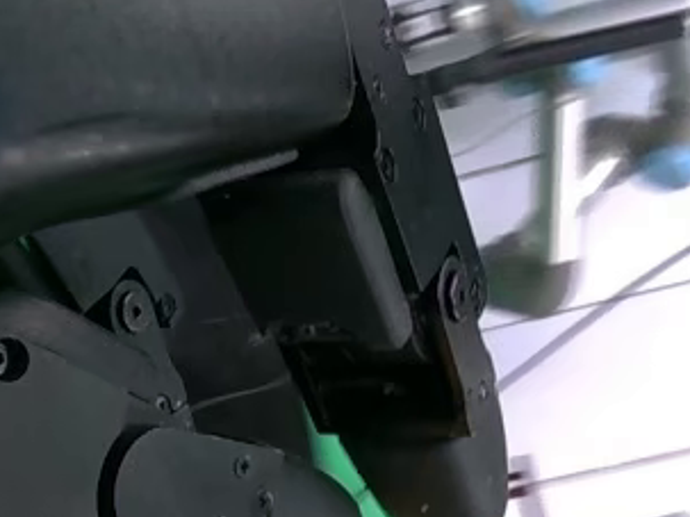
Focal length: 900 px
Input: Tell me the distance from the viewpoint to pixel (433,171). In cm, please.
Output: about 12.7 centimeters
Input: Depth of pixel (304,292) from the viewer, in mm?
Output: about 124 millimeters
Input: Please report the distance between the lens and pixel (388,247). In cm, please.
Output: about 12.1 centimeters
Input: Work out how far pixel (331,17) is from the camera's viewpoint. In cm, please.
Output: about 9.9 centimeters
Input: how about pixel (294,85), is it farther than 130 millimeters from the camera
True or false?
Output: false
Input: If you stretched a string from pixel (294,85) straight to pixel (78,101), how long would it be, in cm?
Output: about 2.7 centimeters
